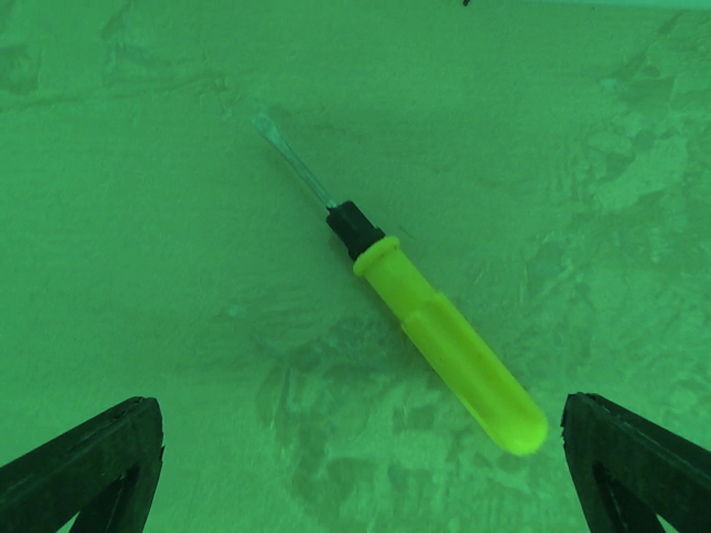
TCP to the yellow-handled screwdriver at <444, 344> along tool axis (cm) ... 4.1
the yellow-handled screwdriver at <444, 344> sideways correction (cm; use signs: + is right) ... +2.6
